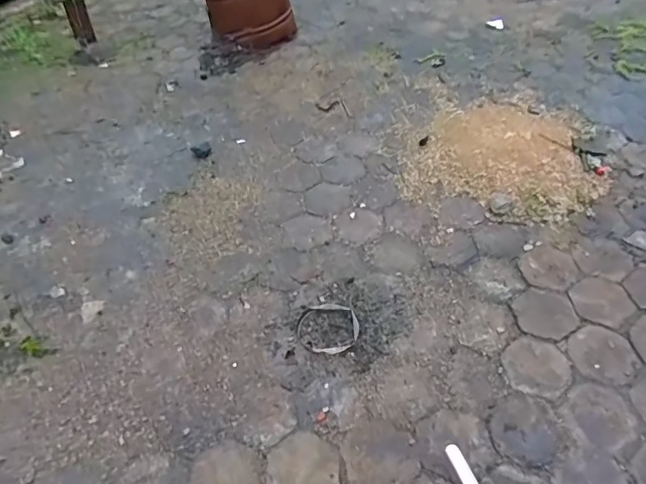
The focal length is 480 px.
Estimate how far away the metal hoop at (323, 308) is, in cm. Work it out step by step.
Opposite edges: (295, 330), (359, 329)
Actual size ≈ 24.0 cm
Size in pixels = sqrt((359 - 295)^2 + (330 - 329)^2) = 64 px
Distance from the camera = focal length * actual size / size in pixels = 480 * 24.0 / 64 = 180.0 cm
